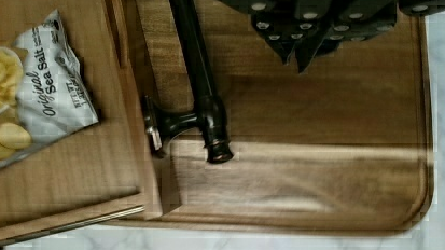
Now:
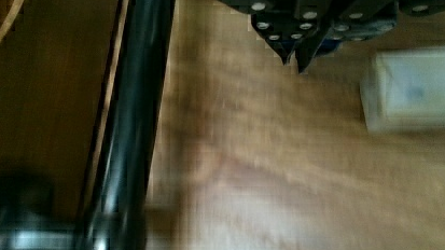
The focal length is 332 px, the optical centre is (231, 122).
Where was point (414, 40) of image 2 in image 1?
out of view
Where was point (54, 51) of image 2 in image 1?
[134, 42]
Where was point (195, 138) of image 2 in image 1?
[214, 74]
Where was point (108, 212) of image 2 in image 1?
[207, 101]
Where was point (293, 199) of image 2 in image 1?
[277, 87]
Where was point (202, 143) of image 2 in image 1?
[219, 75]
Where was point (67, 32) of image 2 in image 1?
[133, 31]
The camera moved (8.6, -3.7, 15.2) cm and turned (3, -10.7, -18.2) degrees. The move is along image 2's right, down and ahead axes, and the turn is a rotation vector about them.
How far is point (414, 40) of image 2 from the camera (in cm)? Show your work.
In image 1: out of view, so can't triangulate
Depth by eye: about 20.8 cm
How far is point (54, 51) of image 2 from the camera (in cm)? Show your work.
In image 1: (134, 42)
Lens distortion: small
Corrected for the turn = (134, 42) rotated by (-3, 10.7, 18.2) degrees = (224, 46)
Disparity in x = 224 - 54 = 170 px
Pixels from centre = 224 - 231 = -7 px
Depth = (focal length * move right - pixels from centre * move ahead) / disparity = (332 * 8.6 - (-7) * 15.2) / 170 = (2855.2 - (-106.4)) / 170 = 2961.6 / 170 = 17.4 cm
